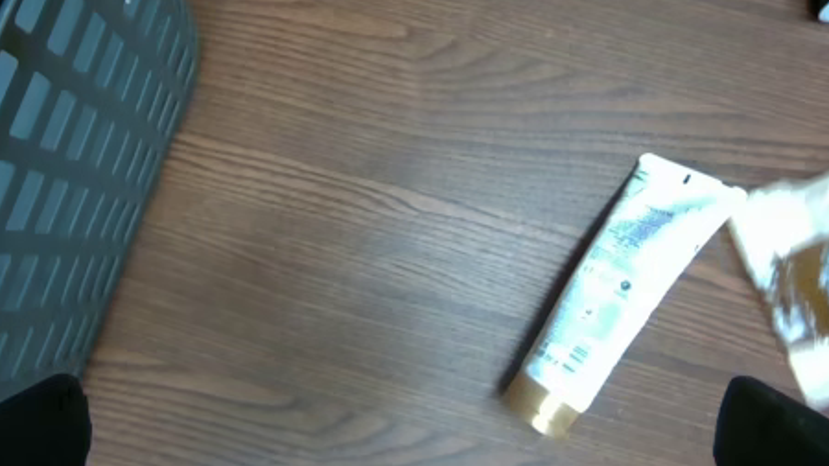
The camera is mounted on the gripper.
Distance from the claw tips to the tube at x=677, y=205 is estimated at 371 mm.
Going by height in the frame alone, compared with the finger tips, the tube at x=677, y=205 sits higher.
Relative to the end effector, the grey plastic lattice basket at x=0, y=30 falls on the left.
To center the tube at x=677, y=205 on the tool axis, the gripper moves 194 mm to the right and 112 mm down.
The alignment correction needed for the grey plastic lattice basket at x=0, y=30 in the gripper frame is 126 mm to the left and 37 mm up.
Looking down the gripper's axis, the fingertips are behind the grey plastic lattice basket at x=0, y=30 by 123 mm.
